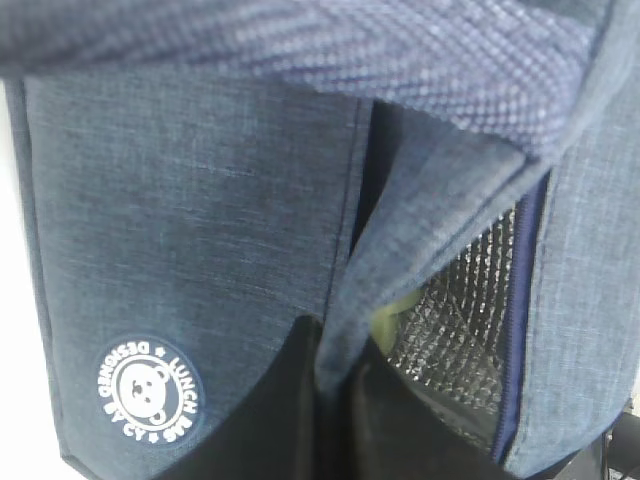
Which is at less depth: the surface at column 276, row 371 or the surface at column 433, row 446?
the surface at column 433, row 446
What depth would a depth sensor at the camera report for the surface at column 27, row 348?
229 millimeters
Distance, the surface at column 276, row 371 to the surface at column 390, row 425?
25 millimeters
